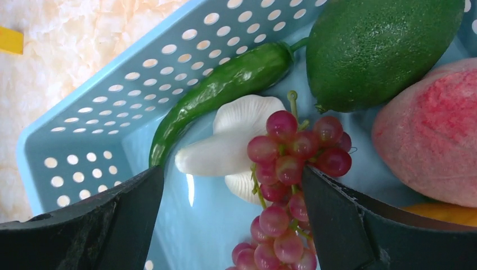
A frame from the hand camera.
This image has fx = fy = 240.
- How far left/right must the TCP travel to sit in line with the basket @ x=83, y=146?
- 12.1 centimeters left
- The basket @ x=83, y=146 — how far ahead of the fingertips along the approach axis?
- 4.0 centimeters
